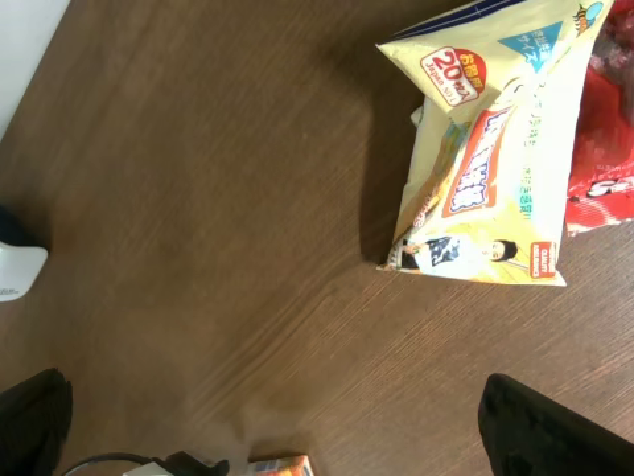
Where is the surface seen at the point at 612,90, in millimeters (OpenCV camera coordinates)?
(188, -95, 293)

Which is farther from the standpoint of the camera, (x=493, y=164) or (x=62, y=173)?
(x=62, y=173)

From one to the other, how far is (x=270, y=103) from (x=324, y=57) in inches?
2.47

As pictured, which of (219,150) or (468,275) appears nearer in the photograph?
(468,275)

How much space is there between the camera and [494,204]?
12.61 inches

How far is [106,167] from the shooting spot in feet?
1.480

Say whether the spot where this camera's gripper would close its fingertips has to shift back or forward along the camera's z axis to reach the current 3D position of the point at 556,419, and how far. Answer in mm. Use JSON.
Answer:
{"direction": "back", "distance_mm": 19}

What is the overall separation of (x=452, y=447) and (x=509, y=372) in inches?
3.33

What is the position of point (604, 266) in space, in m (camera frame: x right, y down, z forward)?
(0.212, 0.021, 0.340)

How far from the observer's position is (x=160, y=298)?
449 millimetres

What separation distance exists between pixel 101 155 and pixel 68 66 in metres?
0.108

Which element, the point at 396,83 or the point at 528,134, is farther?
the point at 396,83

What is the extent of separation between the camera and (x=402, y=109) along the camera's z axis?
14.34 inches

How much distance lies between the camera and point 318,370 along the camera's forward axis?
41.0 centimetres

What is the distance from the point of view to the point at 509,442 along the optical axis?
0.088 metres

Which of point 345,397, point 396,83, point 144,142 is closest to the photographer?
point 396,83

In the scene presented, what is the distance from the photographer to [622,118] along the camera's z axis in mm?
290

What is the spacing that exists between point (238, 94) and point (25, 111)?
28.1 cm

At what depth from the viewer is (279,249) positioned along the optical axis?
407 millimetres

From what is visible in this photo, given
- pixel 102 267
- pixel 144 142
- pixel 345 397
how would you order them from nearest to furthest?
pixel 345 397 → pixel 144 142 → pixel 102 267

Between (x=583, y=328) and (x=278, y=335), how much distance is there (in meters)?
0.252

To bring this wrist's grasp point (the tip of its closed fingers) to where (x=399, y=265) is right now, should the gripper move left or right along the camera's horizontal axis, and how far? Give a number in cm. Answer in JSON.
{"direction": "right", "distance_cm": 7.3}

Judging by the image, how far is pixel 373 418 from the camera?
1.314 ft

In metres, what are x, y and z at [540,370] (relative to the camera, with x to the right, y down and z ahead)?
(0.177, 0.106, 0.360)

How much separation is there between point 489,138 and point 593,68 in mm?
89

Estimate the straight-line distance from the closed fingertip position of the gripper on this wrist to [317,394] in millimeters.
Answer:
339

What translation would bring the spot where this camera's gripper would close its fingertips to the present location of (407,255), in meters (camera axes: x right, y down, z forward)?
(0.077, -0.021, 0.238)
